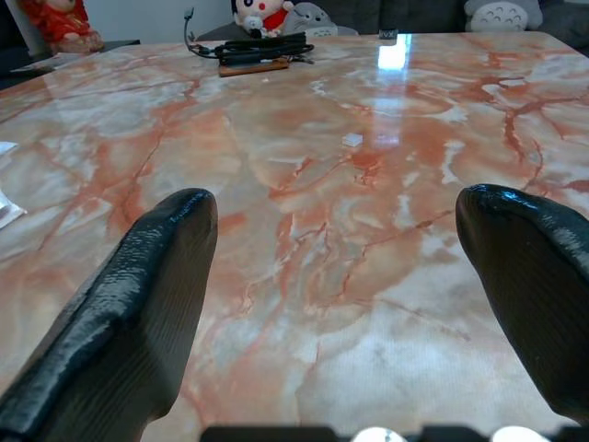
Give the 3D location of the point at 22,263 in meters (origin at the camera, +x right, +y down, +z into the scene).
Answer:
(-0.171, 0.031, 0.241)

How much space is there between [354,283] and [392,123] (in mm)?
224

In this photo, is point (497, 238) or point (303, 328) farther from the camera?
point (303, 328)

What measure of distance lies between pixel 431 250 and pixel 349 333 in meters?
0.078

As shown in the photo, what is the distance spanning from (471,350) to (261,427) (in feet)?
0.318

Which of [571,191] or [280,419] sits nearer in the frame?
[280,419]

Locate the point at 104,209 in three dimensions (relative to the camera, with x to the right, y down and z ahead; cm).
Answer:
(-14.1, -0.4, 28.5)

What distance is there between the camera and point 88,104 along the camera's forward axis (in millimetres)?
512

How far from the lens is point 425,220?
24.1 cm

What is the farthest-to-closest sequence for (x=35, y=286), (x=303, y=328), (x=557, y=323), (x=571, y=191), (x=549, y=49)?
1. (x=549, y=49)
2. (x=571, y=191)
3. (x=35, y=286)
4. (x=303, y=328)
5. (x=557, y=323)

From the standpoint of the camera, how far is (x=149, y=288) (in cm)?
6.0

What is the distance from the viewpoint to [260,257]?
0.225m

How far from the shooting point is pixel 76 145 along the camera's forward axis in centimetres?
39.6

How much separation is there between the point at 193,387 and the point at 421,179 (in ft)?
0.700

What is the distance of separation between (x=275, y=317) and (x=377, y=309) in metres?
0.052

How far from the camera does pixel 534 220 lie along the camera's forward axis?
7.1 centimetres

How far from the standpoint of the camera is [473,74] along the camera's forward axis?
488mm

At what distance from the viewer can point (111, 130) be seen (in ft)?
1.385

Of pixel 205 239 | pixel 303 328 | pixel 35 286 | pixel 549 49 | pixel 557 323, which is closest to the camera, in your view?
pixel 557 323

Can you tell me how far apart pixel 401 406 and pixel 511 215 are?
0.103 metres

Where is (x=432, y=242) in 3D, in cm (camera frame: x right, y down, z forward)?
(8.6, 1.6, 22.3)

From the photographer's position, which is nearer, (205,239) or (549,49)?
(205,239)

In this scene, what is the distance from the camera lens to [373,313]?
18.5 centimetres
